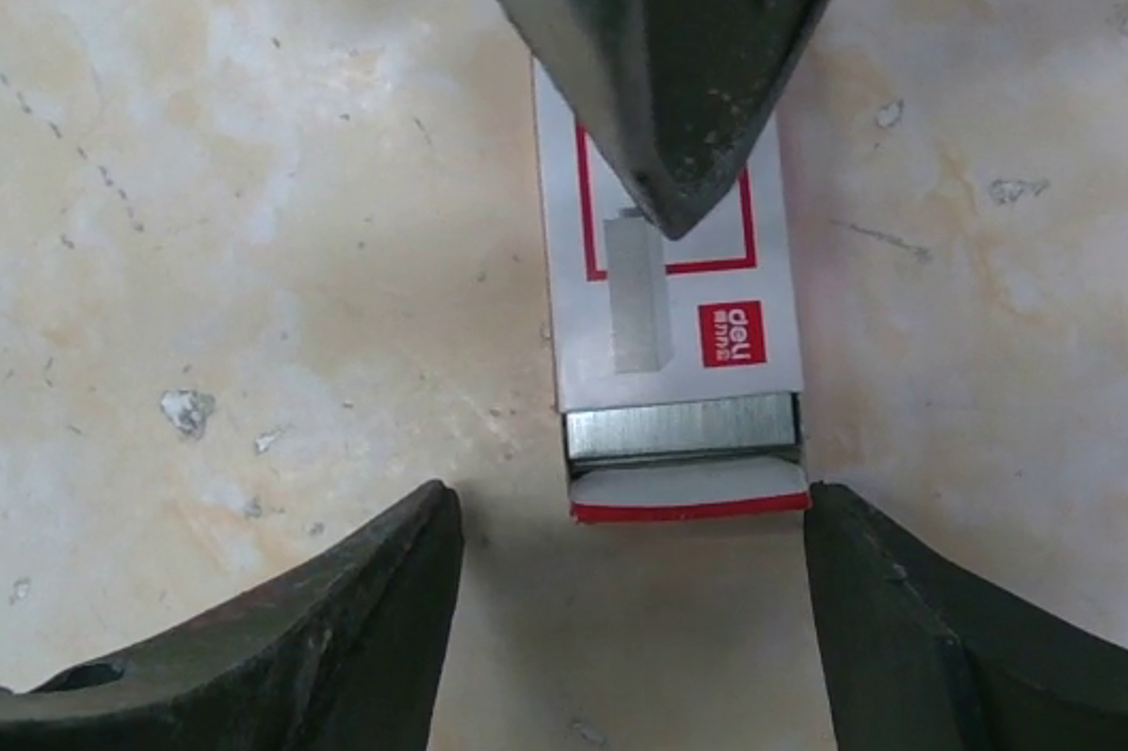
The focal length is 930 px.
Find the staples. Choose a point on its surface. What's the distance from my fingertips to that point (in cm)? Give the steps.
Where the fingertips would meet: pixel (637, 505), depth ~ 14.9 cm
Staples: pixel (679, 427), depth ~ 14.6 cm
Forward = object depth - fingertip depth = 14.6 - 14.9 = -0.3 cm
Right of the fingertips ~ 0.7 cm
Down from the fingertips ~ -1.3 cm
Straight-line distance = sqrt(forward**2 + right**2 + down**2) = sqrt((-0.3)**2 + 0.7**2 + (-1.3)**2) = 1.5 cm
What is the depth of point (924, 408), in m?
0.15
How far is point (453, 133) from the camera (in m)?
0.16
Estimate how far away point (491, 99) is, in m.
0.16
